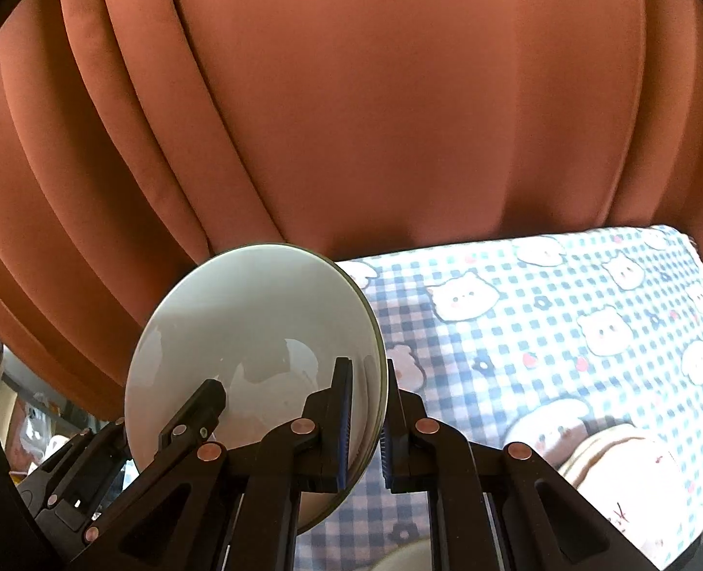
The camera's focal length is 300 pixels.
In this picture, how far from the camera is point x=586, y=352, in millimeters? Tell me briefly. 299 millimeters from the camera.
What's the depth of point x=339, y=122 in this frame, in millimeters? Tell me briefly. Close to 320 millimeters.
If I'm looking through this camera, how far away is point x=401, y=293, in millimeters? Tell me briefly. Maybe 425 millimeters.
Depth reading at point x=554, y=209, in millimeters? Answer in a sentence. It's roughly 417 millimeters from the lens.
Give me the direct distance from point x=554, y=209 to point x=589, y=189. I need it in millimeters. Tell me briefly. 79 millimeters or so.
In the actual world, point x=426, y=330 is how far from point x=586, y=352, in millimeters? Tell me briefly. 230 millimeters or so.
